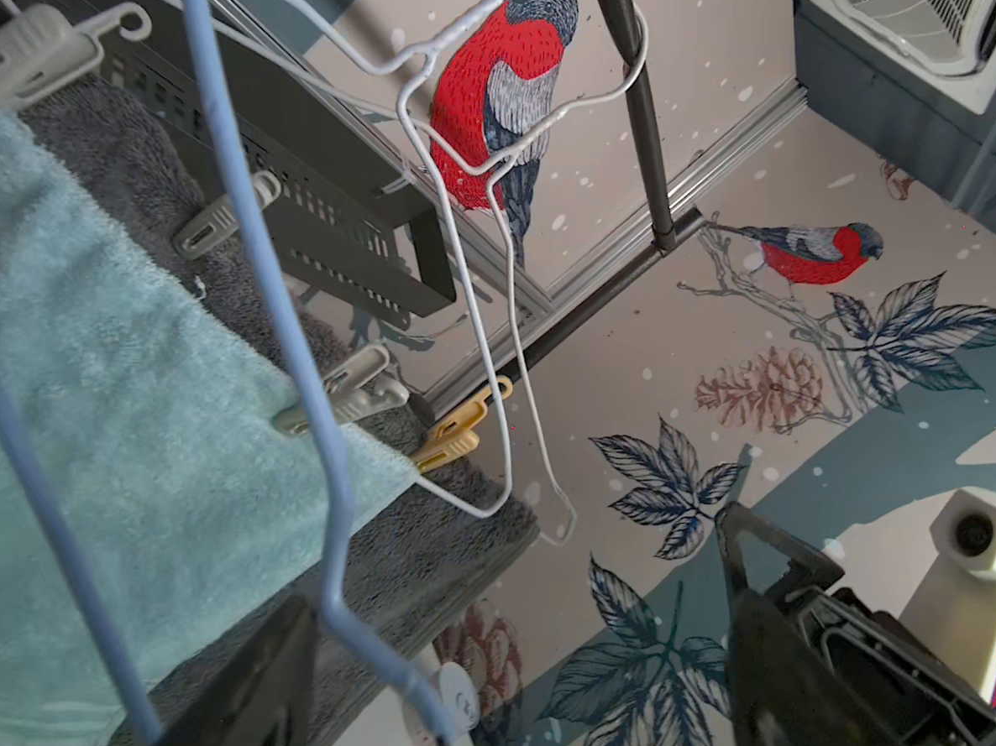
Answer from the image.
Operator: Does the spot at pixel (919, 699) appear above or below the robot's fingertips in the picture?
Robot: below
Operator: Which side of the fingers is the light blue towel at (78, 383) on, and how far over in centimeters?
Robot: 17.0 centimeters left
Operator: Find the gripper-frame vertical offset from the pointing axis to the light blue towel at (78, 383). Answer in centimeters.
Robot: 3.9 centimeters down
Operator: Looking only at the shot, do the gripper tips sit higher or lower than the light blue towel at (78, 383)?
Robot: lower
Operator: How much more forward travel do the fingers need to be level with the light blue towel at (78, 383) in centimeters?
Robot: approximately 11.9 centimeters
